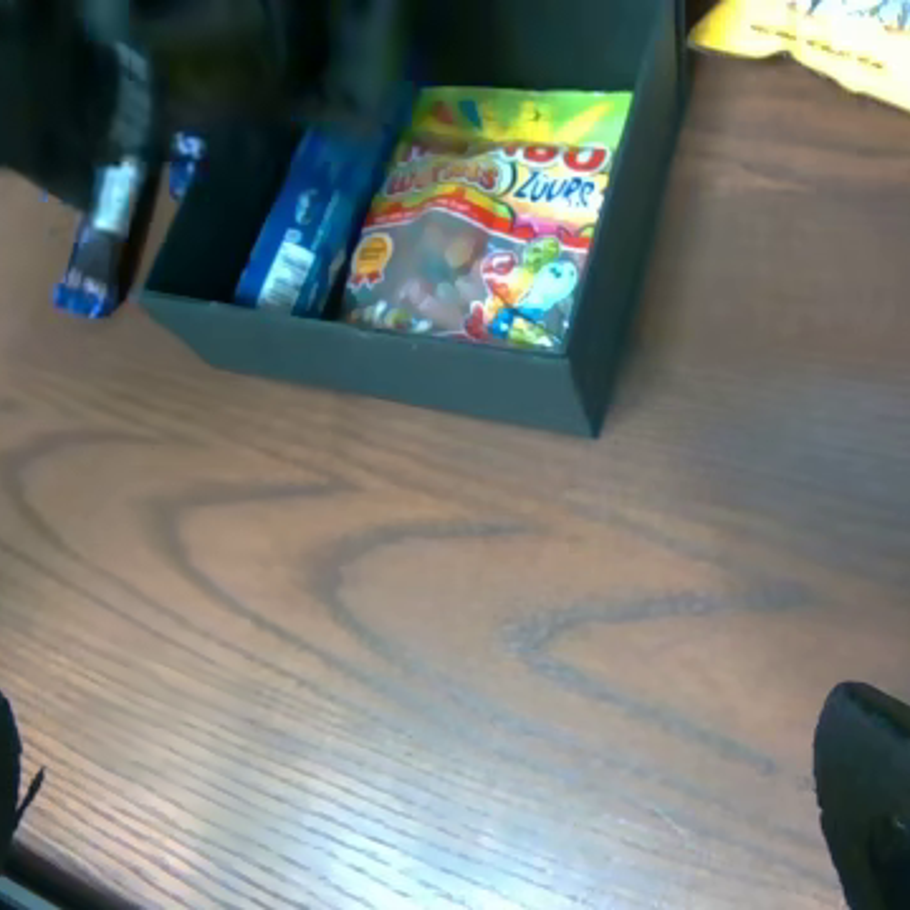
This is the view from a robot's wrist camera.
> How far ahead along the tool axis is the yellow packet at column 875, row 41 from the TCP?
12.7 inches
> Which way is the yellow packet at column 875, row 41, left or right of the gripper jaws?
right
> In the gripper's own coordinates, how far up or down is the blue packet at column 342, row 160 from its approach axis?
1.3 inches up
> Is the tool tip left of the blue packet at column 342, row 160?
no
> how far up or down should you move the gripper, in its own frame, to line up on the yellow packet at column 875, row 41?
3.4 inches up
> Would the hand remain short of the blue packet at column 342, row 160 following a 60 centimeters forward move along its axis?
no
